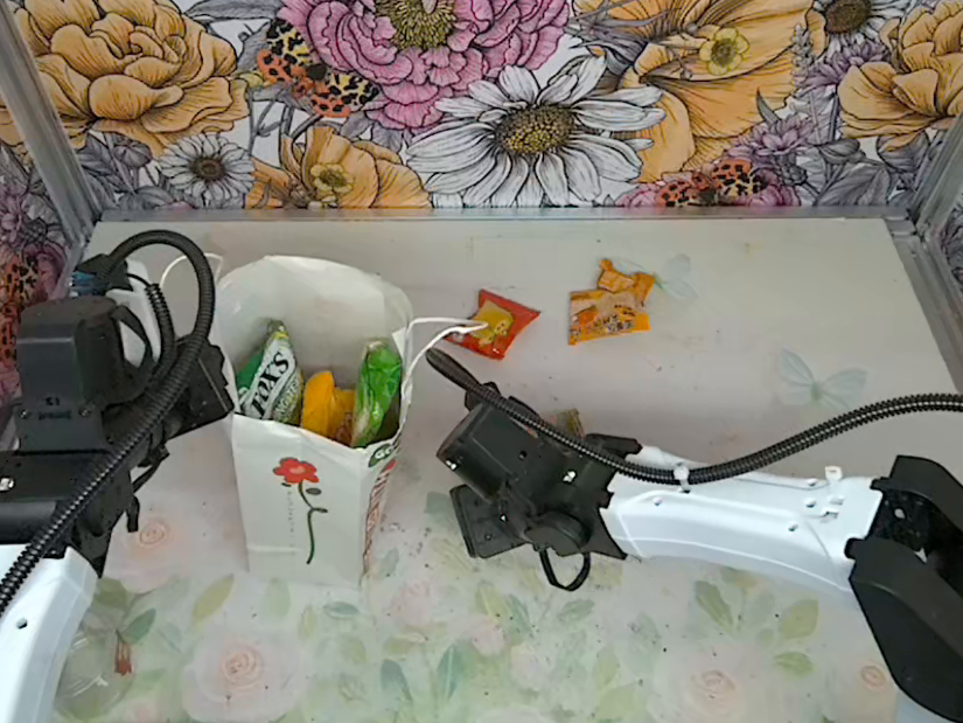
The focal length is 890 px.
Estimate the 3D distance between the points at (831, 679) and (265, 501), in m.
0.560
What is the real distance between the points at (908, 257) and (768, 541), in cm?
82.7
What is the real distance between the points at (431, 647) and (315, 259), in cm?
39.1
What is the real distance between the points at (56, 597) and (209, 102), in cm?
77.8
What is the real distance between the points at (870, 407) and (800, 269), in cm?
69.3
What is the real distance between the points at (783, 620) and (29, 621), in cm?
69.7
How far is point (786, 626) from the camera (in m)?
0.872
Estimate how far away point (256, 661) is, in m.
0.850
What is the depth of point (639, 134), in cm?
117.7
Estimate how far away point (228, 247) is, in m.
1.201
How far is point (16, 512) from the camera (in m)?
0.491
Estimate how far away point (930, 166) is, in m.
1.224
